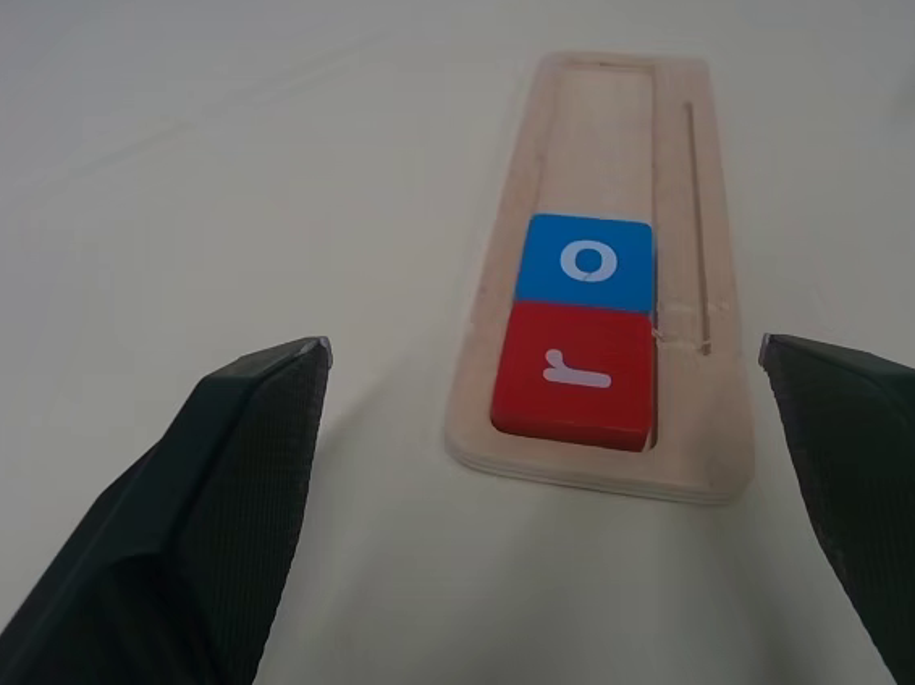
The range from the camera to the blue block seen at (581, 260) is fifteen centimetres.
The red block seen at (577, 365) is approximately three centimetres in width.
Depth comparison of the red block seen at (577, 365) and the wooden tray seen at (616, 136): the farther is the wooden tray.
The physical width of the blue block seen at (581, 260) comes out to three centimetres.
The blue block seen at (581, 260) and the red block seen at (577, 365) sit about three centimetres from each other.
